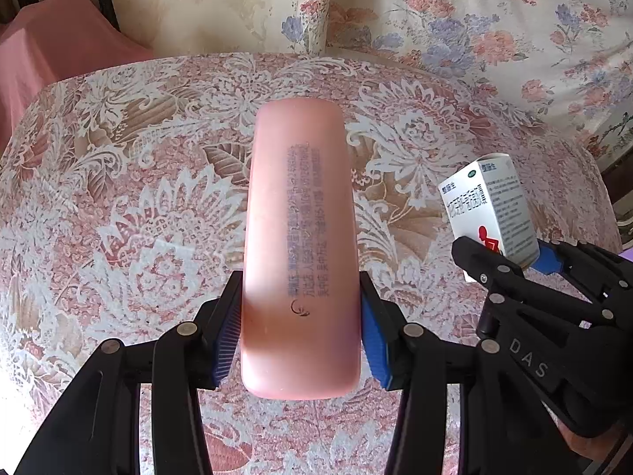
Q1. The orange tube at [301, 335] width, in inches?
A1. 1.7 in

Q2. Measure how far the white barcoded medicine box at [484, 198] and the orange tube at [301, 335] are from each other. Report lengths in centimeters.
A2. 11.4 cm

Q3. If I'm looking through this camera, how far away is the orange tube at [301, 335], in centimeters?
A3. 9.1 cm

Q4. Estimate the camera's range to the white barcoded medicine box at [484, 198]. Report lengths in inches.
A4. 4.7 in

